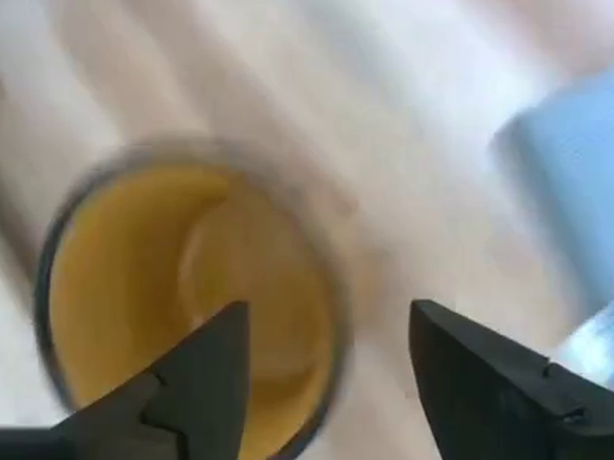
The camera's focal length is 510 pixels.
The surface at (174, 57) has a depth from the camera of 26.9 cm.
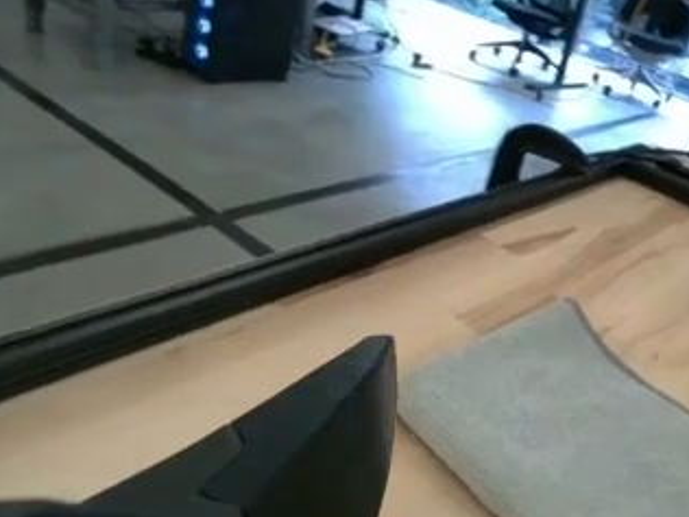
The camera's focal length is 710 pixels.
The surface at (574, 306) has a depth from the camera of 43.4 cm.
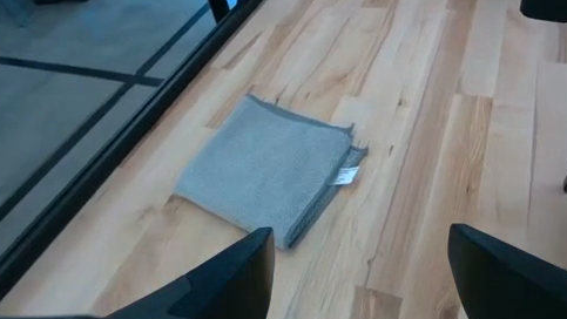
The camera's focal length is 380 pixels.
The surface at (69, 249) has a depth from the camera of 41.7 cm.
